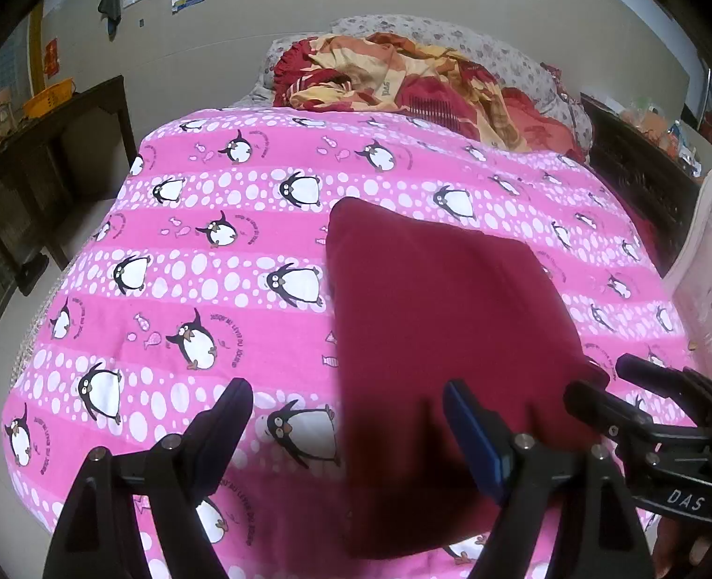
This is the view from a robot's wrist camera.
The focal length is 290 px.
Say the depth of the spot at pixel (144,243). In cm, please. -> 27.2 centimeters
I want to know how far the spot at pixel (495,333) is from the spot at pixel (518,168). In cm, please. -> 47.8 centimeters
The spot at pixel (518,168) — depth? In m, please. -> 0.480 meters
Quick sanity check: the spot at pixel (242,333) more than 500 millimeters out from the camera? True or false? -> false
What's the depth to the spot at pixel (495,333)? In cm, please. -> 17.0 centimeters
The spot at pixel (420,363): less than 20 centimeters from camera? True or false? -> true
